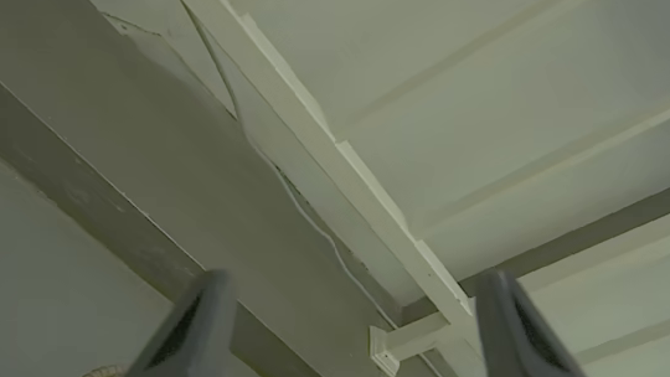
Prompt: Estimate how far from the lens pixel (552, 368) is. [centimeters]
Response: 8.3

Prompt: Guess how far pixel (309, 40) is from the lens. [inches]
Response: 38.9

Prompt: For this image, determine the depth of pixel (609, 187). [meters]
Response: 1.124

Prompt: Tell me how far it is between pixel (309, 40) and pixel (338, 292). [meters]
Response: 0.409

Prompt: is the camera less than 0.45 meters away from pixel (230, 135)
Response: nope

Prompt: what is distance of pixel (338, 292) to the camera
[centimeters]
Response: 100.7

